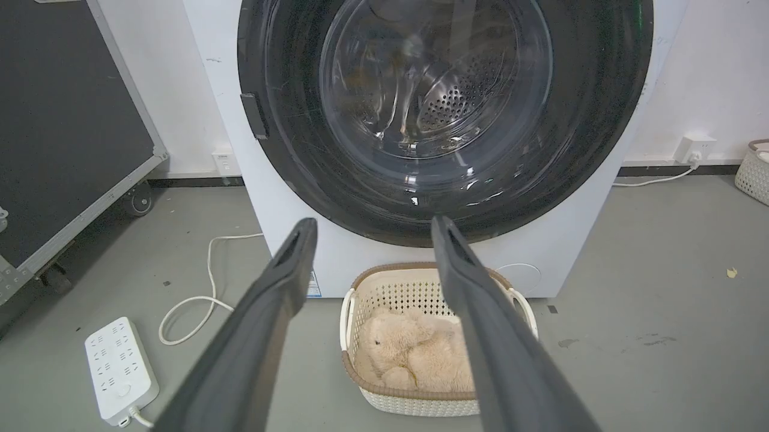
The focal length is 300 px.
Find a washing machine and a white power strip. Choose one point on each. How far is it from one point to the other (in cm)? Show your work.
Washing machine: pixel (282, 203), depth ≈ 51.3 cm
White power strip: pixel (118, 369), depth ≈ 57.1 cm
Offset in the image plane ≈ 49.8 cm
Depth offset = 57.1 - 51.3 = 5.8 cm
Total distance = √(offset in the image plane² + depth offset²) = √(49.8² + 5.8²) = 50.1 cm
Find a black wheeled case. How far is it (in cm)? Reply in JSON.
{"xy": [66, 120], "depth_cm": 73.4}
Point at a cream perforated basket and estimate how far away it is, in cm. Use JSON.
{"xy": [420, 405], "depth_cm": 43.0}
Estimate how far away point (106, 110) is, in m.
0.852
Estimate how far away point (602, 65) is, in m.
0.328
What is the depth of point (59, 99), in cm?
71.5
